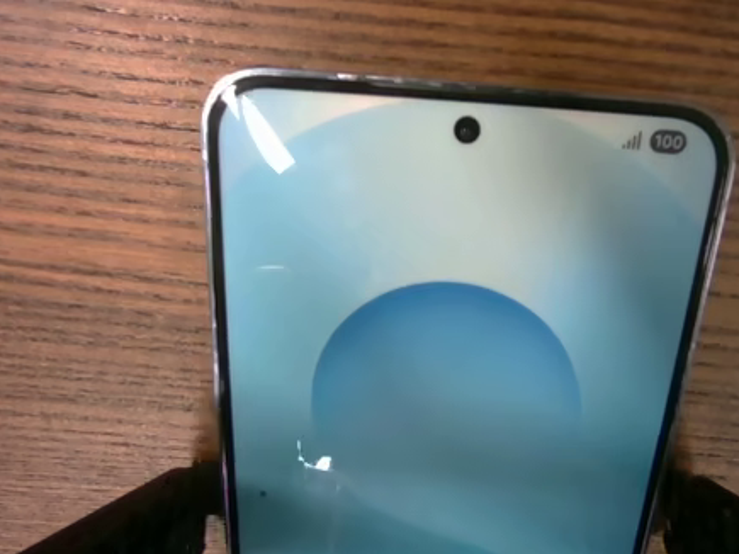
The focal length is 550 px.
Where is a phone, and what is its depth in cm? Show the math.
Location: (464, 228)
Edges: (214, 340), (692, 340)
Span in pixels = 692 - 214 = 478 px
Physical span ≈ 7.5 cm
Depth = focal length × physical span / span in pixels = 550 × 7.5 / 478 = 8.6 cm
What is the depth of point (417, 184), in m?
0.08
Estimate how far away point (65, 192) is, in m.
0.08
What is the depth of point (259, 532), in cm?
9.7
